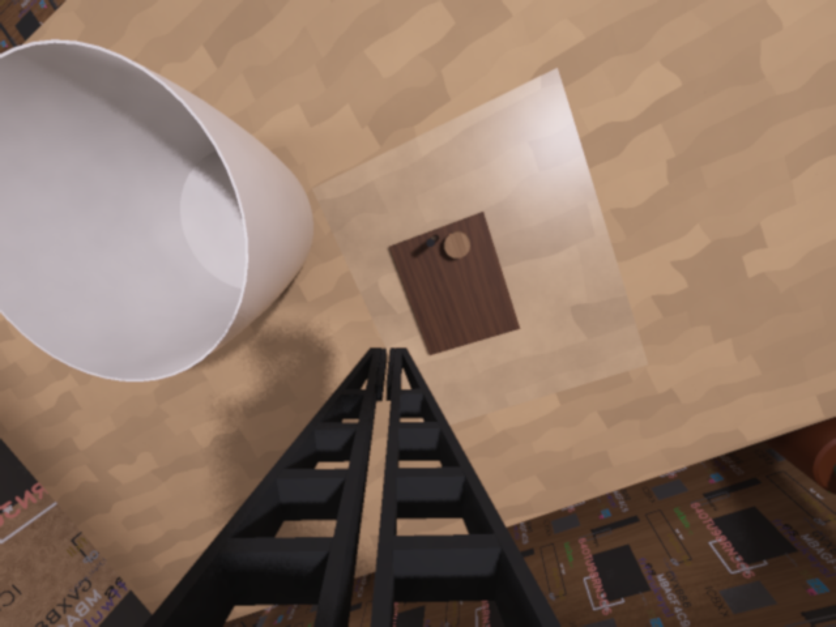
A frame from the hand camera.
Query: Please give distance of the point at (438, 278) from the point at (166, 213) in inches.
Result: 13.2
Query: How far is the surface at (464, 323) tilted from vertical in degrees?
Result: 90
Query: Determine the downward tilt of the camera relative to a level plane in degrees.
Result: 73
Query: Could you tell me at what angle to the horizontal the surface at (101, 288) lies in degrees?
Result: 81
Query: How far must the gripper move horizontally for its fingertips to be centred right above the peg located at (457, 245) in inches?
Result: 0.8
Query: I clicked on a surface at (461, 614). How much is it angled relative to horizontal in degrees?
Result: 90
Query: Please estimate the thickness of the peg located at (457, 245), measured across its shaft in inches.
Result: 1.1
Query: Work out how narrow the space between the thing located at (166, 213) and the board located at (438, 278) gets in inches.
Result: 3.6
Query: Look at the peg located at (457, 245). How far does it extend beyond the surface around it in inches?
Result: 0.9
